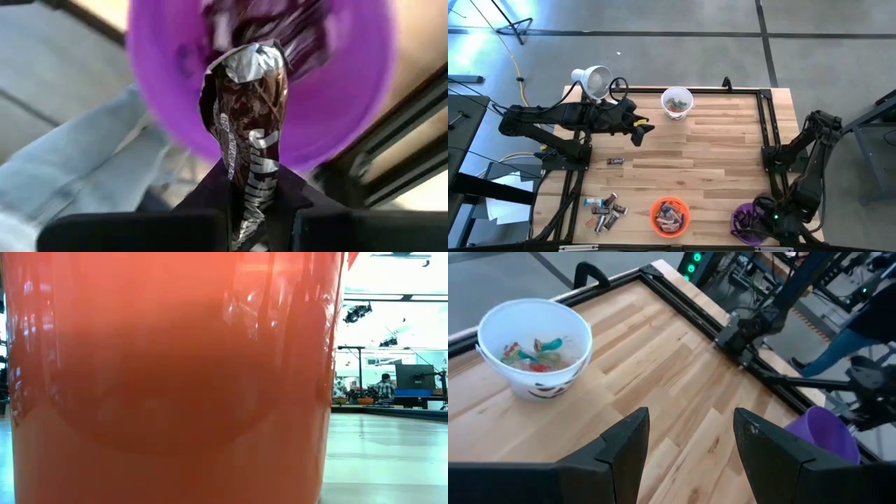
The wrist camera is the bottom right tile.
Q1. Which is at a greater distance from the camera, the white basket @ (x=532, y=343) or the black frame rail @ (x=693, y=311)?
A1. the black frame rail

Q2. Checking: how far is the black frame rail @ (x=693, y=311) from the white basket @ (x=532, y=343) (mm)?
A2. 474 millimeters

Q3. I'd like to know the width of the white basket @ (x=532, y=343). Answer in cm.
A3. 15.1 centimeters

